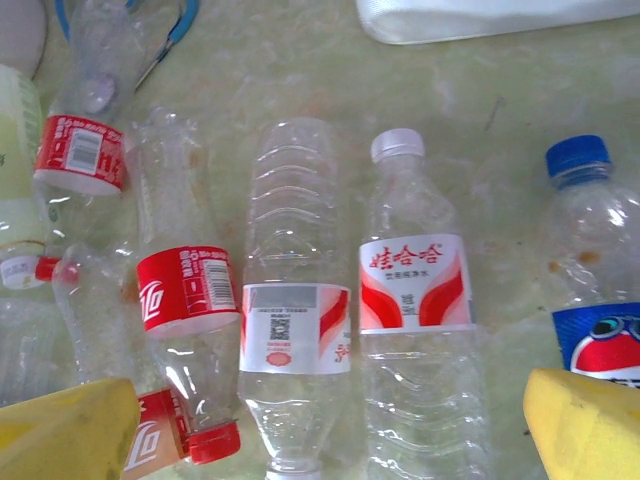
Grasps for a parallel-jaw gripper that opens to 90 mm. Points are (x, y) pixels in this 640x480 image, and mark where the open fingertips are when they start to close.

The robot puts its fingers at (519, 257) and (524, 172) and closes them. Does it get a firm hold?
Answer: No

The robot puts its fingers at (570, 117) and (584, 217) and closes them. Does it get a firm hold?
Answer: Yes

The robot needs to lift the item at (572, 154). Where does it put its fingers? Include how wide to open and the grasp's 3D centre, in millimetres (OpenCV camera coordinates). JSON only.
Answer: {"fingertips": [[575, 129], [576, 201]], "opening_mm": 48, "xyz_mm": [158, -47, 240]}

